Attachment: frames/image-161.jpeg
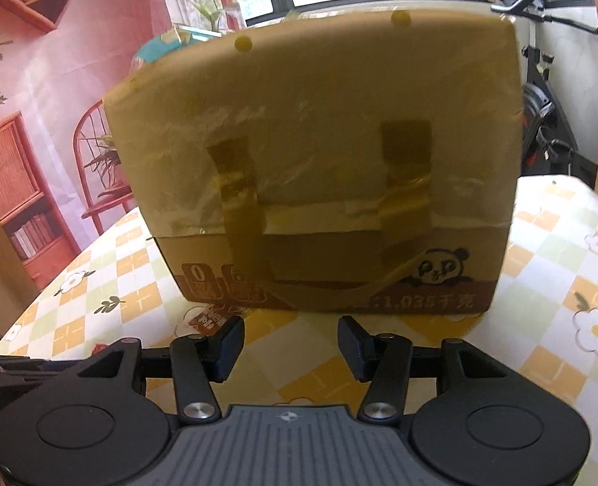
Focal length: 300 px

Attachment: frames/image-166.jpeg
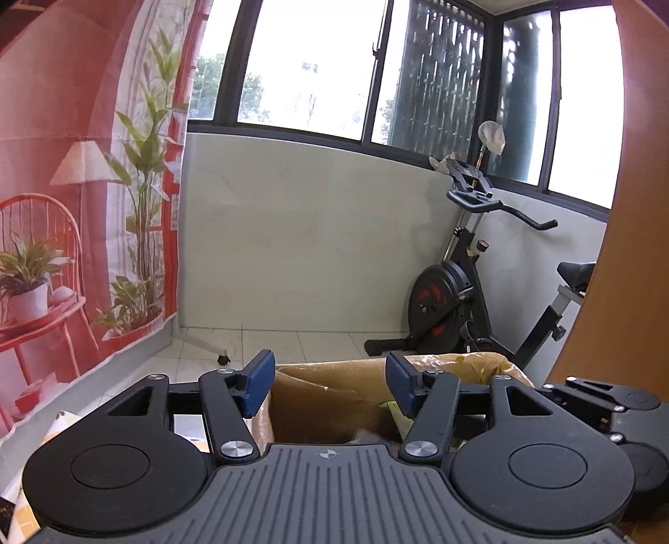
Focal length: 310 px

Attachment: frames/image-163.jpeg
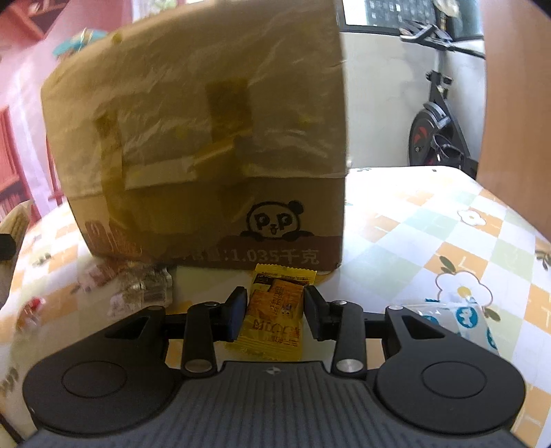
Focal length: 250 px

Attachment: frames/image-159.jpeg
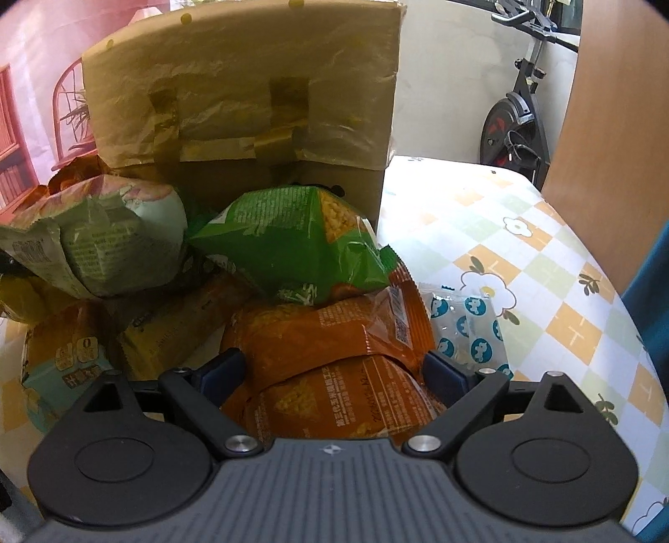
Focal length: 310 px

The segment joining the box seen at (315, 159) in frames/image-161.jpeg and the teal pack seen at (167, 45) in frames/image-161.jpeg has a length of 5.1 in.
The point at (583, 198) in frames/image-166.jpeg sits 40.7 in from the camera.
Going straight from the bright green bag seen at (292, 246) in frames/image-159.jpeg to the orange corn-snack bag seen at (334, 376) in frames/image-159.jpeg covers 2.4 in.
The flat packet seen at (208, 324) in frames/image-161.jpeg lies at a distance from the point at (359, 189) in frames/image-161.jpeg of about 7.3 in.
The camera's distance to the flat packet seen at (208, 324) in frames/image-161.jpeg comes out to 10.7 in.
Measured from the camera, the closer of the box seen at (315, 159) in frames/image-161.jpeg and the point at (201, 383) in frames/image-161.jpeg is the point at (201, 383) in frames/image-161.jpeg.
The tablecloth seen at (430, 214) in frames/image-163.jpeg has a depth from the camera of 11.0 in.
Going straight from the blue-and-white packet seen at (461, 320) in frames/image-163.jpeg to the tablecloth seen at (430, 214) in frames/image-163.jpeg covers 7.8 in.
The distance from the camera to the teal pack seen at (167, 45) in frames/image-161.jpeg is 6.3 in.
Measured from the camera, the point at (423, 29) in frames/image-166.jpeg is 55.2 in away.
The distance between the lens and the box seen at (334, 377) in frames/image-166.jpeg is 11.4 in.
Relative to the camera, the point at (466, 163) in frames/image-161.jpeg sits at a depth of 6.3 in.
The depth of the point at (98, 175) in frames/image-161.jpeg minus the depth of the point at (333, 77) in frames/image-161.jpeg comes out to 28.3 in.
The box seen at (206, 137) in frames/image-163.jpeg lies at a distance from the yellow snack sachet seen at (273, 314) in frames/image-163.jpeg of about 4.9 in.
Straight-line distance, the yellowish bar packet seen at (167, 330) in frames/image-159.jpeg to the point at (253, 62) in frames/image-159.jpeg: 7.9 in.
